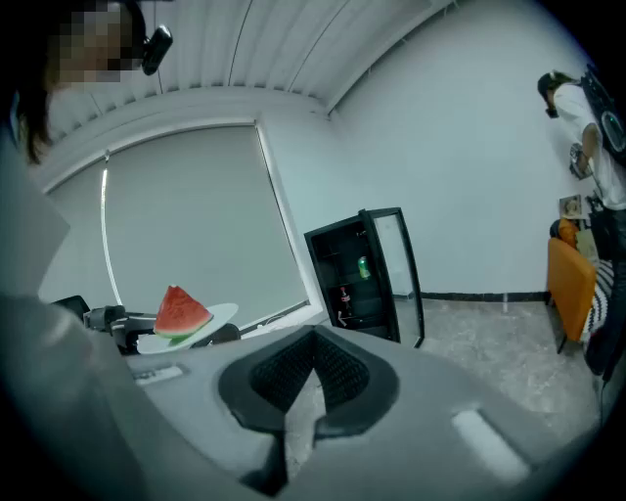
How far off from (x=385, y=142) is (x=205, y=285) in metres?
2.182

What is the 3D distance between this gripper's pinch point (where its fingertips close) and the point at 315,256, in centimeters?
76.0

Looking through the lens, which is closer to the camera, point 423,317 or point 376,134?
point 423,317

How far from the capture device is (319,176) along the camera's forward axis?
4.688 ft

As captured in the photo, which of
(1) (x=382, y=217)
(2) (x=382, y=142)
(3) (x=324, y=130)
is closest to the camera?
(1) (x=382, y=217)

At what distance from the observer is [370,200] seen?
168.1cm

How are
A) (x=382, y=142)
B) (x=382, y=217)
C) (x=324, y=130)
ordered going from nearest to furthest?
1. (x=382, y=217)
2. (x=382, y=142)
3. (x=324, y=130)

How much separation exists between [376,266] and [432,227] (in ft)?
3.348

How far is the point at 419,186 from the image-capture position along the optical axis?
1.183 m

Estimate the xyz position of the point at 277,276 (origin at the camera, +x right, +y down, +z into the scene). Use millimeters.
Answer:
(-340, 239, 1347)

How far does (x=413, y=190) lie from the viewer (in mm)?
1246

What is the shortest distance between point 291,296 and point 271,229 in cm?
67.9

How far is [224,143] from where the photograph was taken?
1.178m

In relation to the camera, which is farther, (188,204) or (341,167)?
(341,167)

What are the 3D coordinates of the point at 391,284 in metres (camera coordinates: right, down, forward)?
(0.443, 0.190, 0.774)

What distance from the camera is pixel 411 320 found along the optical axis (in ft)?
2.820

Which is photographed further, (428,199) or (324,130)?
(324,130)

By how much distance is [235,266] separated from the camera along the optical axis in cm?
118.0

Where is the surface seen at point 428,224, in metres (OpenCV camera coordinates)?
(1.137, -0.260, 1.237)

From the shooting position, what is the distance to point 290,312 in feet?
4.569

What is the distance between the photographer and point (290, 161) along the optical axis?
128.5cm

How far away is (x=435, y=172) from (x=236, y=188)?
1.829 m

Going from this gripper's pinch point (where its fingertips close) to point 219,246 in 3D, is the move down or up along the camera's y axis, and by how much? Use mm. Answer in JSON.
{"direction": "up", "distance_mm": 93}

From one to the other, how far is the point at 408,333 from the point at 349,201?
1375mm

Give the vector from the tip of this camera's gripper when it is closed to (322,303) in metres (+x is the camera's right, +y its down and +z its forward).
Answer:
(0.085, 0.434, 1.206)

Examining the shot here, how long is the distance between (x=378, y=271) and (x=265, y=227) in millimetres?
1048

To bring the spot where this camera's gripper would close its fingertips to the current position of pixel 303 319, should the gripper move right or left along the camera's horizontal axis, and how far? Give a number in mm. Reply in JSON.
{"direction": "left", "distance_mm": 82}
